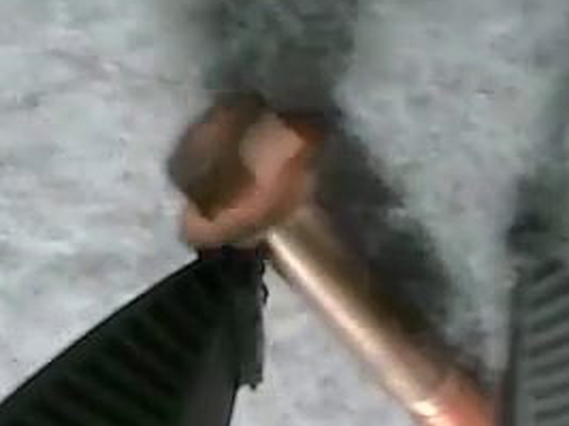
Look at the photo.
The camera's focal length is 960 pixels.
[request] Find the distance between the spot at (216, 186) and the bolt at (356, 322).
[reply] ~25 mm
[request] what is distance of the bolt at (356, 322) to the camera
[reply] ~122 mm
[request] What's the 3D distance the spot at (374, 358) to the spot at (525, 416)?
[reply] ~32 mm
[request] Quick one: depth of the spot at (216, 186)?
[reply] ~114 mm
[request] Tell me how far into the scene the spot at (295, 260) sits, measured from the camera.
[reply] ~119 mm
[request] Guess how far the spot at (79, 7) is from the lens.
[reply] ~110 mm
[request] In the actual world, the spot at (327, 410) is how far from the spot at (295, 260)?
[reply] ~29 mm
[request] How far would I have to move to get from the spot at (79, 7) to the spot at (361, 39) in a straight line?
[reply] ~33 mm
